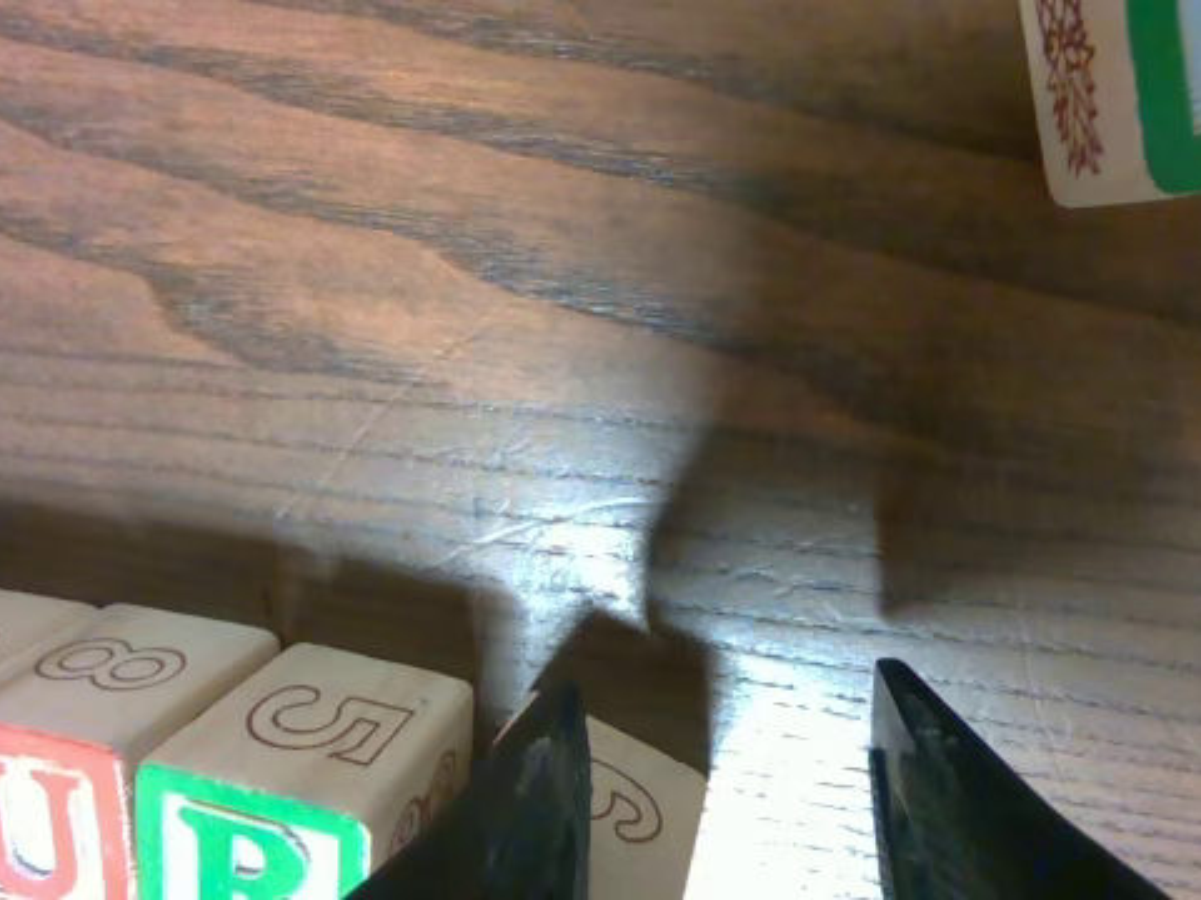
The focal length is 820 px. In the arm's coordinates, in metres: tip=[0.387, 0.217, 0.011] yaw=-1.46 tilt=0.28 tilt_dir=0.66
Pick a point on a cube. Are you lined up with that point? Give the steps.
Cube: pixel (288, 791)
Spot straight below the gripper: (725, 670)
Error right in the picture ~ -0.047 m
Error up in the picture ~ -0.004 m
Picture right, in the arm's axes = (cos(yaw), sin(yaw)) = (cos(-1.46), sin(-1.46)) = (0.111, -0.994)
Picture up, in the arm's axes = (-sin(yaw), cos(yaw)) = (0.994, 0.111)
Move = error right * picture right + error up * picture up = -0.047 * (0.111, -0.994) + (-0.004) * (0.994, 0.111) = (-0.009, 0.046) m
New position = tip + move = (0.387, 0.217) + (-0.009, 0.046) = (0.378, 0.263) m
Length of the move = sqrt((-0.009)**2 + 0.046**2) = 0.047 m
Lined up (within 0.02 m)? 0.047 >= 0.02, so no
